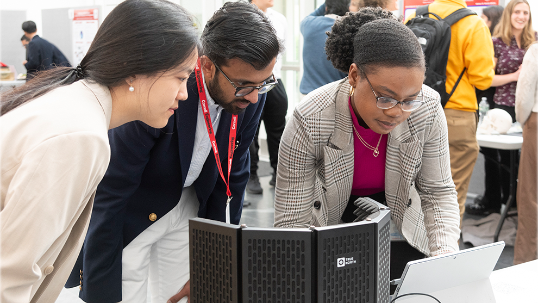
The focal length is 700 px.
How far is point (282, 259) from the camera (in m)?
1.21
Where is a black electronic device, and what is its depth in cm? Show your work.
Pixel: (290, 262)
Edge pixels: (191, 264), (388, 260)
Size in the image = sqrt((388 - 191)^2 + (264 - 260)^2) = 197 px
Real size ≈ 34.4 cm
Distance from the camera = focal length * real size / size in the image = 700 * 34.4 / 197 = 122.2 cm
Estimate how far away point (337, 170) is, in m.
1.74
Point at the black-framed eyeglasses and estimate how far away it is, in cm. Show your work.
Pixel: (250, 88)
Edge pixels: (214, 66), (277, 85)
Size in the image = sqrt((277 - 214)^2 + (85 - 66)^2) = 66 px
Real size ≈ 15.3 cm
Distance from the camera = focal length * real size / size in the image = 700 * 15.3 / 66 = 162.3 cm
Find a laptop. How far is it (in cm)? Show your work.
Pixel: (449, 274)
Edge pixels: (392, 295), (498, 258)
Size in the image = sqrt((498 - 392)^2 + (295 - 258)^2) = 112 px
Real size ≈ 24.1 cm
Distance from the camera = focal length * real size / size in the image = 700 * 24.1 / 112 = 150.6 cm
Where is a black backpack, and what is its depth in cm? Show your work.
Pixel: (437, 45)
Edge pixels: (428, 5), (443, 106)
Size in the image = sqrt((443 - 428)^2 + (106 - 5)^2) = 102 px
Real size ≈ 39.6 cm
Distance from the camera = focal length * real size / size in the image = 700 * 39.6 / 102 = 271.8 cm
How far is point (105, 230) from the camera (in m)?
1.66
